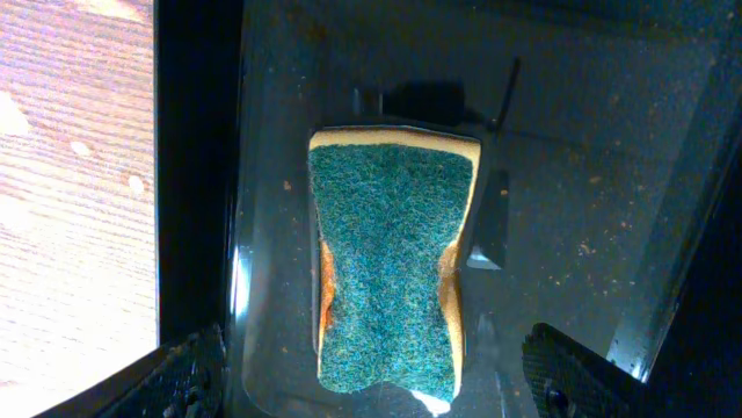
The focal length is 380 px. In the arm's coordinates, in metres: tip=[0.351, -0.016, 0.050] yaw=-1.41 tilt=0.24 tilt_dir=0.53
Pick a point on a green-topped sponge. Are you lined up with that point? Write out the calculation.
Green-topped sponge: pixel (388, 267)
Spot straight below the gripper: (378, 293)
Gap right in the image ~ 0.003 m
Gap up in the image ~ 0.009 m
Image right, in the arm's axes = (cos(yaw), sin(yaw)) = (cos(-1.41), sin(-1.41)) = (0.160, -0.987)
Image up, in the arm's axes = (-sin(yaw), cos(yaw)) = (0.987, 0.160)
Move = gap right * image right + gap up * image up = 0.003 * (0.160, -0.987) + 0.009 * (0.987, 0.160) = (0.009, -0.002) m
Goal = tip + move = (0.351, -0.016) + (0.009, -0.002) = (0.360, -0.018) m
Distance to move = sqrt(0.009**2 + (-0.002)**2) = 0.009 m
Lined up (within 0.02 m)? 0.009 < 0.02, so yes
